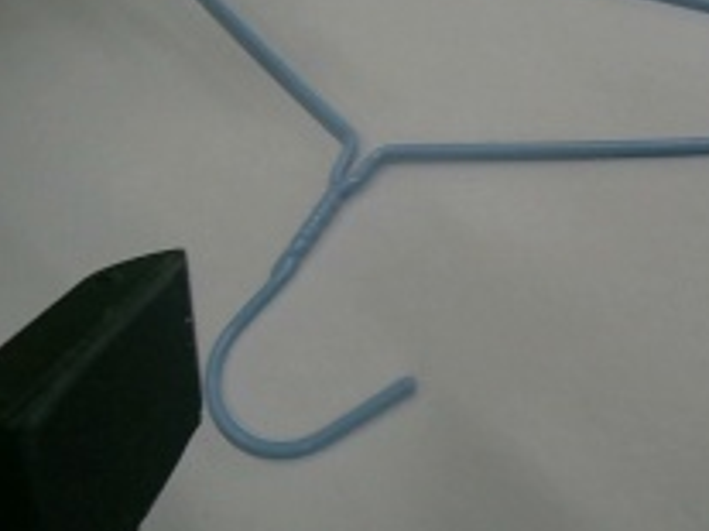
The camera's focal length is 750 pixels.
<question>Now determine: point (248, 53) or point (121, 275), which is farther from the camera?</question>
<answer>point (248, 53)</answer>
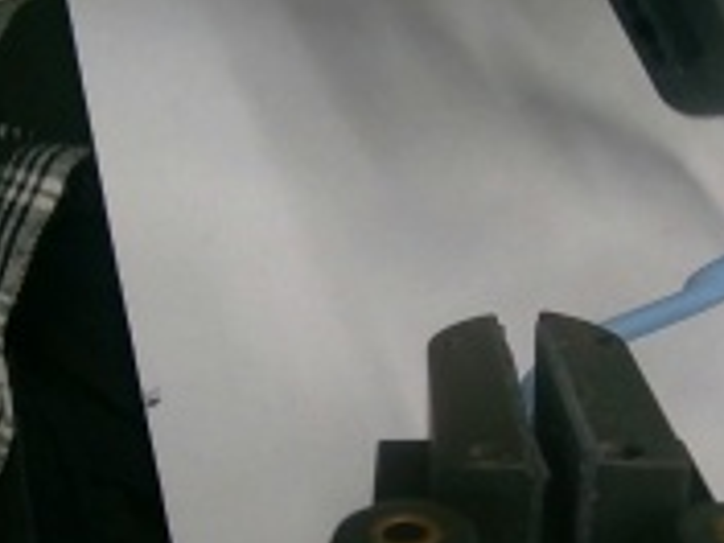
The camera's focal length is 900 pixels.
<question>Now determine: point (639, 417) or point (240, 96), which is farther from the camera?</question>
<answer>point (240, 96)</answer>
